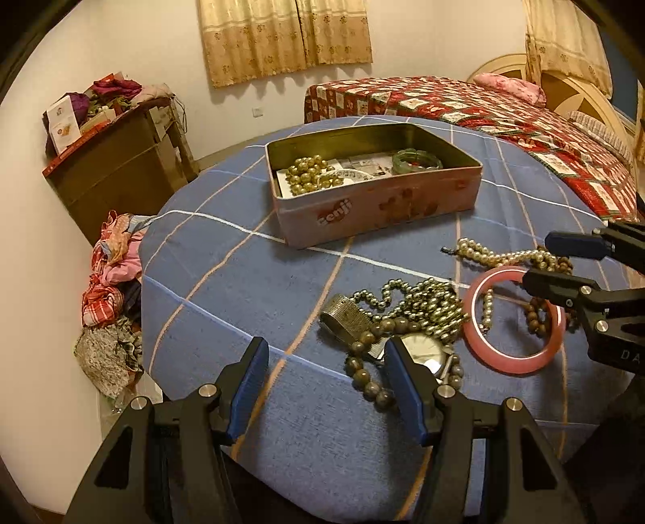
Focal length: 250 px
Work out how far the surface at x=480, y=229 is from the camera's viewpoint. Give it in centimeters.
approximately 19.6 cm
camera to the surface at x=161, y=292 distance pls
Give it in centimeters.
approximately 17.5 cm
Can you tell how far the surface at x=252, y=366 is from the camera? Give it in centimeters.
approximately 9.5 cm
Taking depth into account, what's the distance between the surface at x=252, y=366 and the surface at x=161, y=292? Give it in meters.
approximately 0.135 m
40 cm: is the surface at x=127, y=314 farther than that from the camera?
yes
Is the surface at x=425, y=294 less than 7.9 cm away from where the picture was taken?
no
